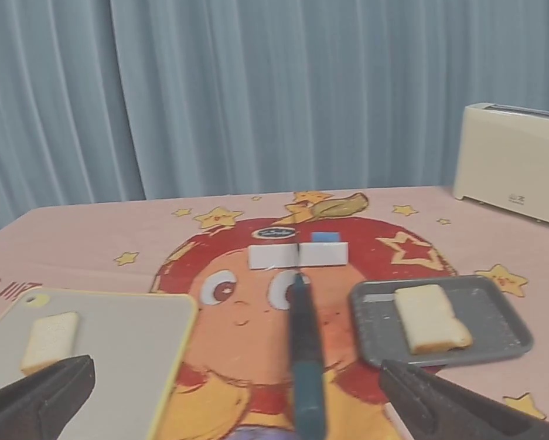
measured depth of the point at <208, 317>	29.6 centimeters
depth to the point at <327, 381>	22.3 centimeters
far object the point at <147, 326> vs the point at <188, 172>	the point at <188, 172>
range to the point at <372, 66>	91.3 centimeters
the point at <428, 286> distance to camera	29.0 centimeters
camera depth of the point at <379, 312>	27.7 centimeters
